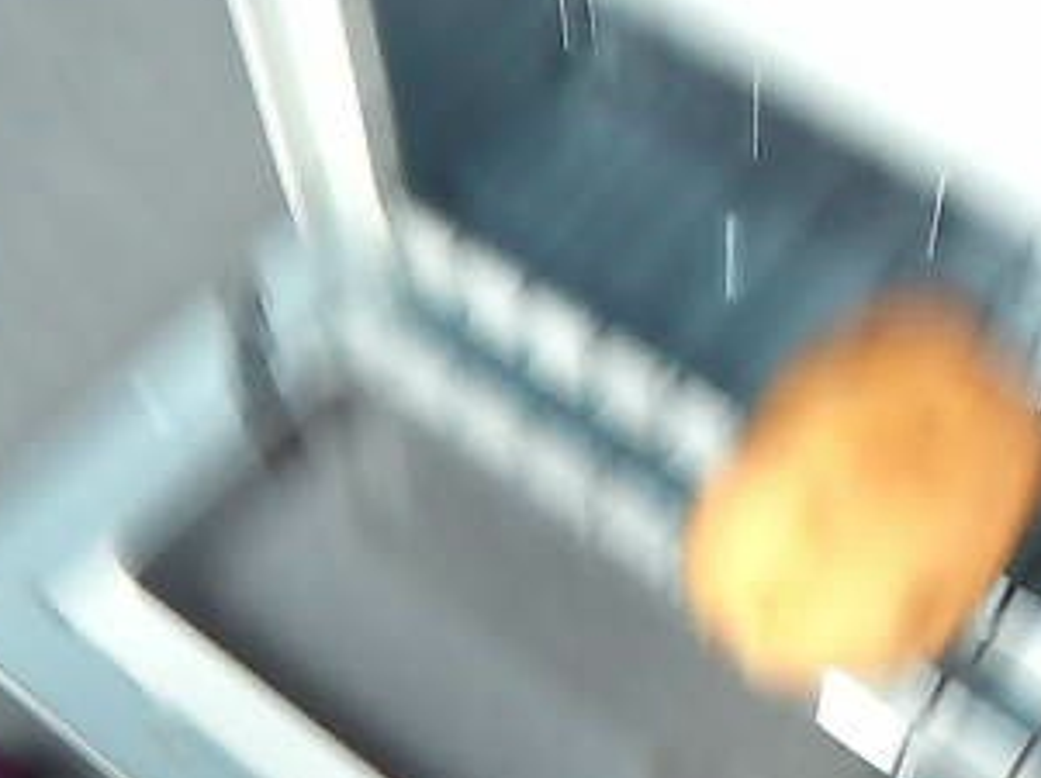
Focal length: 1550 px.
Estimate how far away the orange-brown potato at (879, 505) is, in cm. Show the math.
Real size: about 6.2 cm
Endpoints: (751, 419), (989, 579)
Size in pixels = sqrt((989 - 751)^2 + (579 - 419)^2) = 287 px
Distance = focal length * real size / size in pixels = 1550 * 6.2 / 287 = 33.5 cm
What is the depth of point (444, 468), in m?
0.486
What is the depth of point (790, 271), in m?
0.485
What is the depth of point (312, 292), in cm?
50.3
